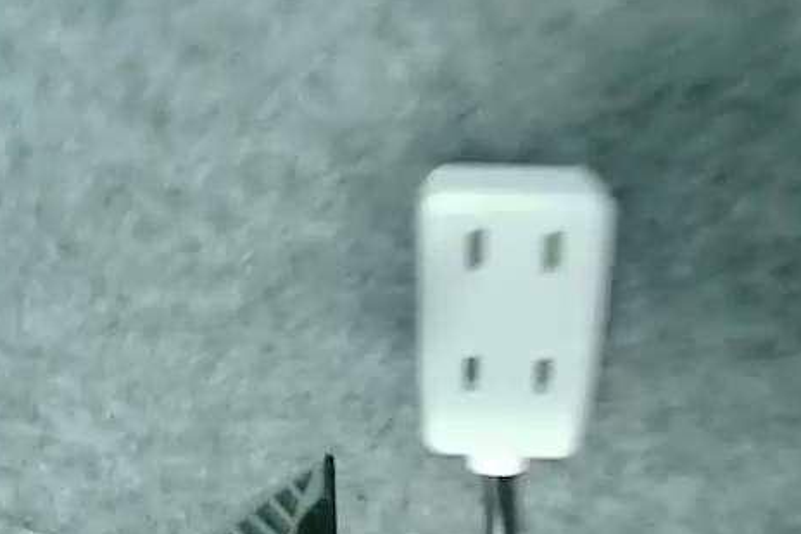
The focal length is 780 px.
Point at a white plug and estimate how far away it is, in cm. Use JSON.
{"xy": [517, 241], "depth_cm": 12.2}
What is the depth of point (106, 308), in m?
0.154
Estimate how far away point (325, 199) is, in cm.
14.5
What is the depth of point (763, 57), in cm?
13.1
